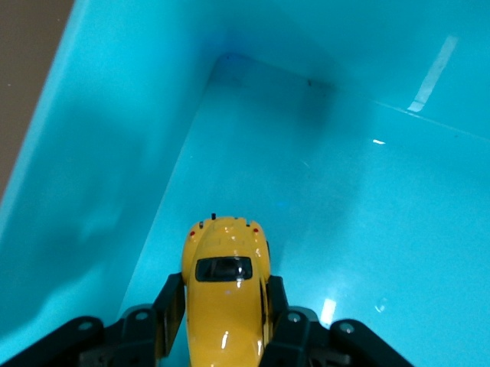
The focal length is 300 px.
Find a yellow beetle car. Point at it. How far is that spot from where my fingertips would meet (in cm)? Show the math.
Where the fingertips would meet: pixel (227, 292), depth ≈ 16.4 cm
Yellow beetle car: pixel (225, 256), depth ≈ 14.0 cm
Ahead = object depth - fingertip depth = 14.0 - 16.4 = -2.4 cm
Right of the fingertips ≈ 0.1 cm
Down from the fingertips ≈ -2.6 cm
Straight-line distance = √(ahead² + right² + down²) = √((-2.4)² + 0.1² + (-2.6)²) = 3.5 cm
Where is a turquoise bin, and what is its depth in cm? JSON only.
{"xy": [327, 121], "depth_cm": 17.8}
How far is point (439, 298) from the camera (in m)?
0.167
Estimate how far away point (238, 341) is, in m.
0.130
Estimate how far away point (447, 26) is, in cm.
11.1
